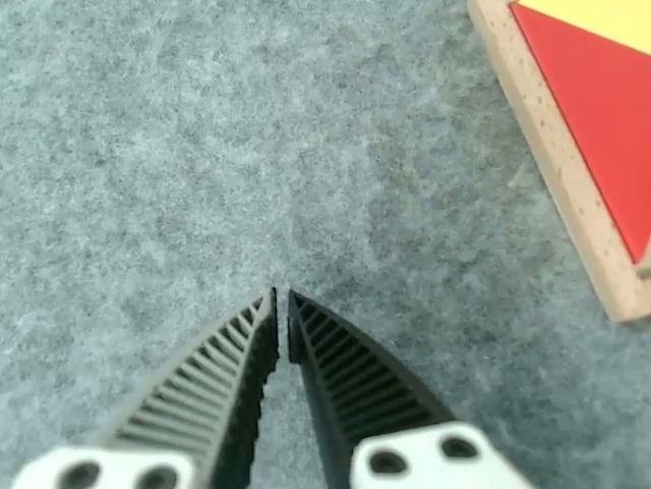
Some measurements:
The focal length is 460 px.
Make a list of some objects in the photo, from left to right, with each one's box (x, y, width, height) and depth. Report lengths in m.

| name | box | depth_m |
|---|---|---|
| wooden puzzle tray | [468, 0, 183, 321] | 0.139 |
| red triangle puzzle piece | [512, 3, 139, 260] | 0.144 |

